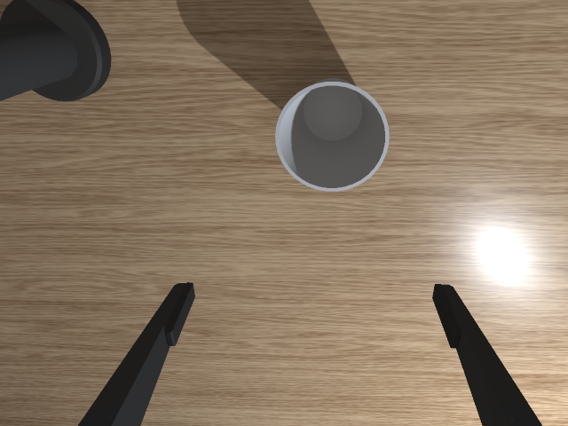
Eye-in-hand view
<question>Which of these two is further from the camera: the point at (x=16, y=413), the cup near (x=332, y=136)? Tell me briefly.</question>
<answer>Probably the point at (x=16, y=413).</answer>
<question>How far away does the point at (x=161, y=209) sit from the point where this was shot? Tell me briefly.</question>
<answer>47.3 cm or so.</answer>
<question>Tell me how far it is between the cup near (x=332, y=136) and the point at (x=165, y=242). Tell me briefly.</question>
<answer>About 23.1 cm apart.</answer>
